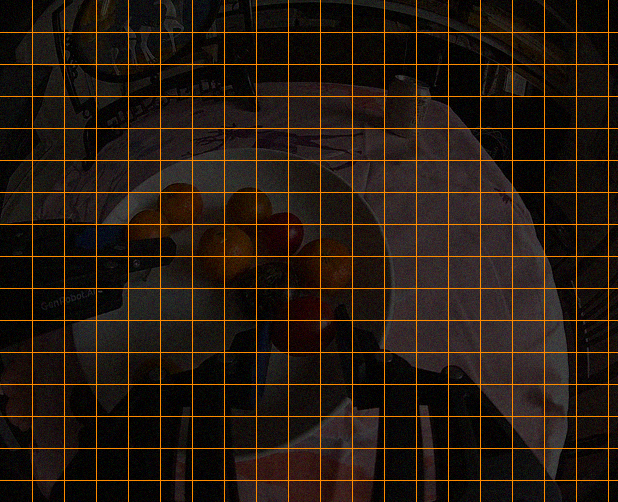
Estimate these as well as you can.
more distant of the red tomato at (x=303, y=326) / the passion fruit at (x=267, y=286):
the passion fruit
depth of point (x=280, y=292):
13.7 cm
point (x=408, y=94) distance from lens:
25.1 cm
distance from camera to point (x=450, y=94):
180.1 cm
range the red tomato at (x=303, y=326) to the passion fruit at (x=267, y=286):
4.4 cm
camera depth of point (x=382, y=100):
40.0 cm
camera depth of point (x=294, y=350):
10.5 cm
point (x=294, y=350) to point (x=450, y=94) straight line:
291.2 cm
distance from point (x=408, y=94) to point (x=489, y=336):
30.6 cm
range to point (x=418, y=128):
29.1 cm
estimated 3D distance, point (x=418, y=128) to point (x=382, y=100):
16.9 cm
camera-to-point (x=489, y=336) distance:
13.7 cm
